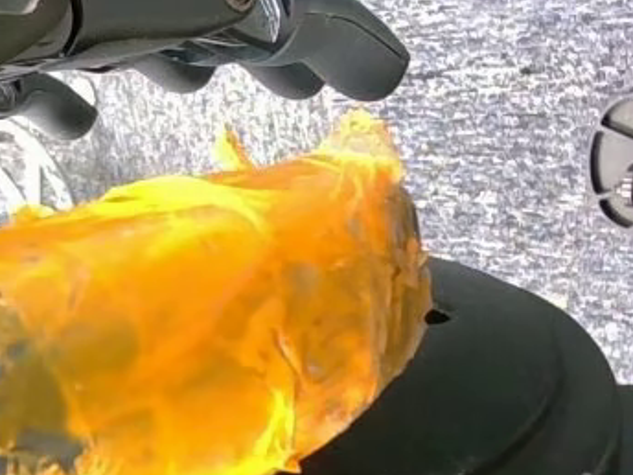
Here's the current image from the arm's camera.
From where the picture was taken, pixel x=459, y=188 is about 65.8 cm away.
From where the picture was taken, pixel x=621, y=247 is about 59.5 cm away.
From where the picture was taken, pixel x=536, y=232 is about 63.0 cm away.
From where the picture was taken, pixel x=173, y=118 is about 80.2 cm away.
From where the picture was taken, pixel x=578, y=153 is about 59.1 cm away.
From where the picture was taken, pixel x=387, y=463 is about 9.1 cm away.
